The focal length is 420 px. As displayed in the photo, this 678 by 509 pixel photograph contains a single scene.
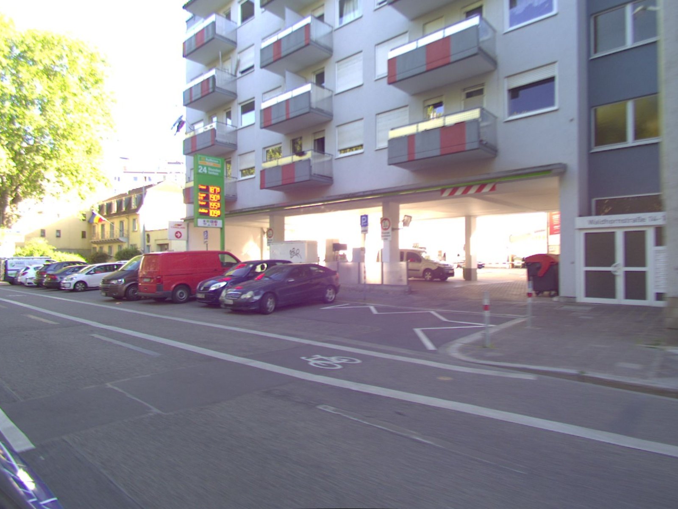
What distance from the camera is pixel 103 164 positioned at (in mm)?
54641

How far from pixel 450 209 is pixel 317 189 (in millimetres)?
6723

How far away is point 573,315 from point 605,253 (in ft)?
9.72

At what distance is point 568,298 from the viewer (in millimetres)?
12264

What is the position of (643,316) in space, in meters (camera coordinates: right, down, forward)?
(6.70, 1.33, 9.12)

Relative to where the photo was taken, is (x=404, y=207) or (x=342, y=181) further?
(x=404, y=207)

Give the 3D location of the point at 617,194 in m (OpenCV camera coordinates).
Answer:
(8.37, -1.74, 12.49)

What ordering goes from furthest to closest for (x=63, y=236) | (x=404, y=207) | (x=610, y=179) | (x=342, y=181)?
(x=63, y=236) > (x=404, y=207) > (x=342, y=181) > (x=610, y=179)

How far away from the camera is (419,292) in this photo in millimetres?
15961

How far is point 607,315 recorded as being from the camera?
9.65 meters

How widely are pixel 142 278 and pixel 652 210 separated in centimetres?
1709

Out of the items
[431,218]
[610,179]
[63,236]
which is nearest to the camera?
[610,179]

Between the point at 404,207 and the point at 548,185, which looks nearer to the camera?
the point at 548,185

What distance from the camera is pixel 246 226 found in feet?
100

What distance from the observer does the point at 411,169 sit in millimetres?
15960

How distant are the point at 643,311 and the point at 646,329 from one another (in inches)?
106

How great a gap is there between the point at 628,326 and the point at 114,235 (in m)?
63.8

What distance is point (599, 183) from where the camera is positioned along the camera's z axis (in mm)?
12764

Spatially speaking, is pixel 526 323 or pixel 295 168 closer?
pixel 526 323

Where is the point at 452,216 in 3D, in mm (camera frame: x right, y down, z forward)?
(6522, -2106, 24041)

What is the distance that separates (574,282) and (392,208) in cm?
791

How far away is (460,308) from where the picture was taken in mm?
12266

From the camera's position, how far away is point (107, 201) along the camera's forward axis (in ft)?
211
